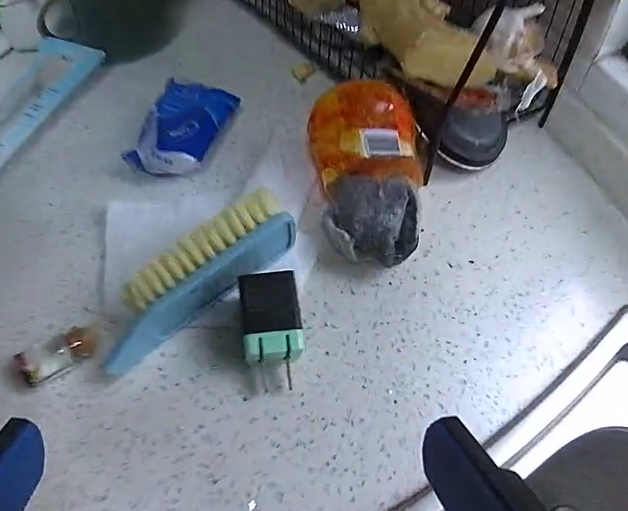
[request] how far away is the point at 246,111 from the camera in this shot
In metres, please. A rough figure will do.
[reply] Close to 0.31 metres.
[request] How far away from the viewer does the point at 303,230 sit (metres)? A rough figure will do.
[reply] Looks like 0.25 metres.
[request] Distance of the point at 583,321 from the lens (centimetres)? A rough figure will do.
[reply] That's 24 centimetres.
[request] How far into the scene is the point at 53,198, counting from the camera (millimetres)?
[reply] The camera is 260 millimetres from the point at 53,198.
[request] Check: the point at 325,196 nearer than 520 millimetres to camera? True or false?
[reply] True
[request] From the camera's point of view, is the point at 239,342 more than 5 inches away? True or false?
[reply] True
